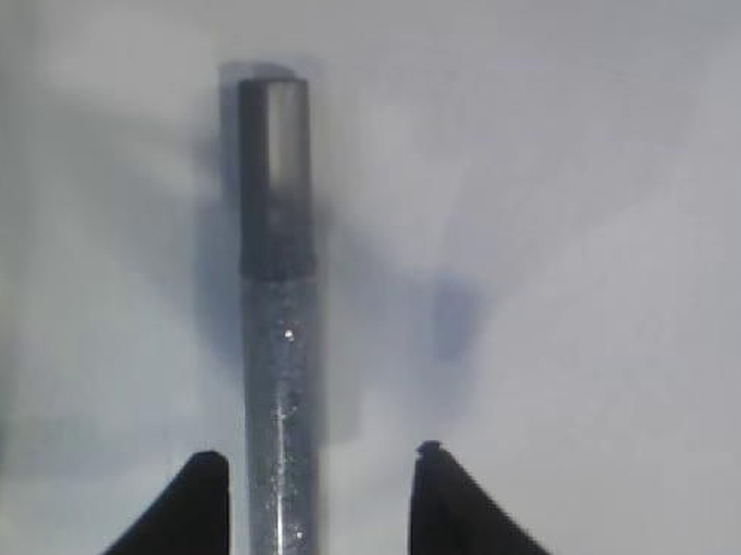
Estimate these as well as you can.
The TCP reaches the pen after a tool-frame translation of 7 mm left, 4 mm up and 17 mm forward.
